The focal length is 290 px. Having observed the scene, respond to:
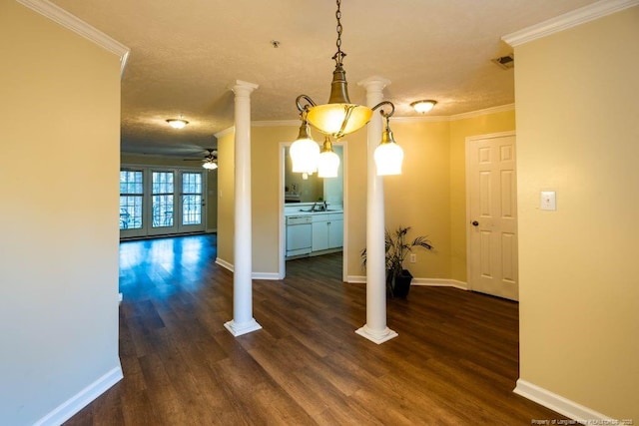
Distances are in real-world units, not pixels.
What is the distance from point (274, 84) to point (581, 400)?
129 inches

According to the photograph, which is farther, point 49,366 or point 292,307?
point 292,307

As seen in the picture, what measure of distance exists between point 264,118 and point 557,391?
4.11 m

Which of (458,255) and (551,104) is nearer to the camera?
(551,104)

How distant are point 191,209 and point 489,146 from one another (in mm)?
8699

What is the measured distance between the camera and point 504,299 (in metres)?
3.62

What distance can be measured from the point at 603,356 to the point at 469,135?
9.66ft

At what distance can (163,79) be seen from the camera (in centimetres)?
271

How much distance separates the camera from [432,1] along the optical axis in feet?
5.31

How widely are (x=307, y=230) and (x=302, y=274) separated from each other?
4.54 ft

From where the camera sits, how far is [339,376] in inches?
82.2

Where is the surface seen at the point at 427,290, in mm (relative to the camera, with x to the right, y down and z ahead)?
(1486, 1068, 3971)

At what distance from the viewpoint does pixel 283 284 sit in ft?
14.0

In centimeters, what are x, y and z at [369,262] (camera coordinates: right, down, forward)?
(48, 47, 275)

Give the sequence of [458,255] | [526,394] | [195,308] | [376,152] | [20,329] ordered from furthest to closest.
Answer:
[458,255], [195,308], [526,394], [20,329], [376,152]

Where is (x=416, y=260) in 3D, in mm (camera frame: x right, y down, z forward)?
(1419, 698, 4219)

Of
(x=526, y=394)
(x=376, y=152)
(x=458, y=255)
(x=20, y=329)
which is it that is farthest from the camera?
(x=458, y=255)

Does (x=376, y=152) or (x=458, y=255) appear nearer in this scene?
(x=376, y=152)

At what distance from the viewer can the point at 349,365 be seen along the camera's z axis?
2.22 meters

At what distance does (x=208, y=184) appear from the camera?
384 inches

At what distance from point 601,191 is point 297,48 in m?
2.12

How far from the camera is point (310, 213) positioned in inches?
241

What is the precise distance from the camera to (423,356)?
2.34 m
